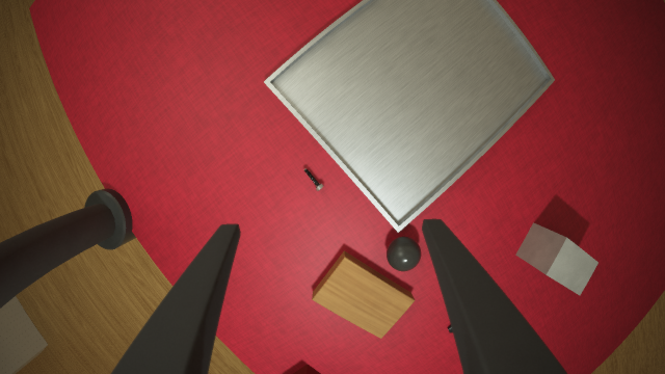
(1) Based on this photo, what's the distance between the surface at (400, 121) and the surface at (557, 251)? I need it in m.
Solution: 0.260 metres
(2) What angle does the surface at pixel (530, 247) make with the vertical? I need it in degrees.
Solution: 0 degrees
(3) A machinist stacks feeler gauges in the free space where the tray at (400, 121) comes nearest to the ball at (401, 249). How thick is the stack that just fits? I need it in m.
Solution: 0.006 metres
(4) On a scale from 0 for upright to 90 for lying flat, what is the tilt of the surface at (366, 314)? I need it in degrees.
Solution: 90 degrees
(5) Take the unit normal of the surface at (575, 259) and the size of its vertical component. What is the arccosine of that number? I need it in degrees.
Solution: 0 degrees
